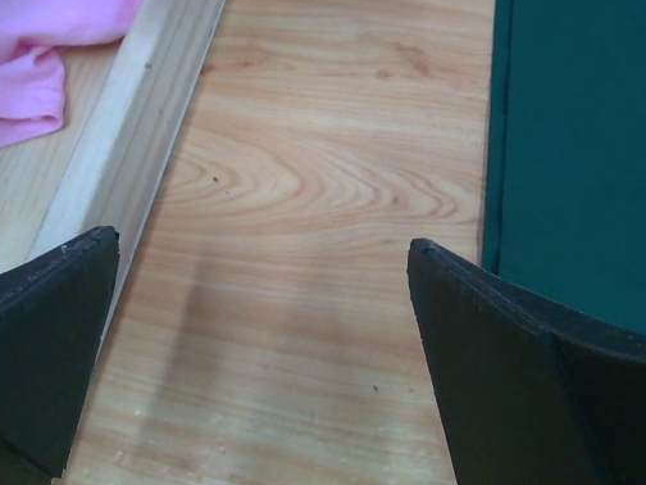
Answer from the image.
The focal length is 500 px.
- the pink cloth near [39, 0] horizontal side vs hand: left
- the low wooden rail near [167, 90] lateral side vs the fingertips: left
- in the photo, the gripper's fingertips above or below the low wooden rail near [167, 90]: below
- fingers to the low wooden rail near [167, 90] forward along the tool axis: 10.0 cm
